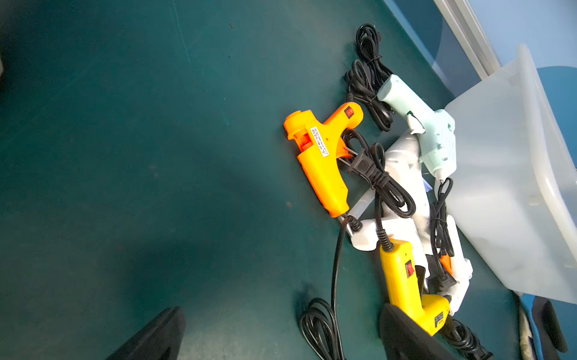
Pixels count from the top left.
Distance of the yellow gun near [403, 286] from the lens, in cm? Around 19.0 cm.
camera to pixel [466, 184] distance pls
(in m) Around 0.287 m.
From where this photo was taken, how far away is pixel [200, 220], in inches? Around 5.5 in.
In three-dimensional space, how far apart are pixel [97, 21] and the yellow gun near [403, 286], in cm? Around 30.5 cm.
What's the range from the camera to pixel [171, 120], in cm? Around 14.1 cm.
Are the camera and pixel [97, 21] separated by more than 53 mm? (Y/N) Y.
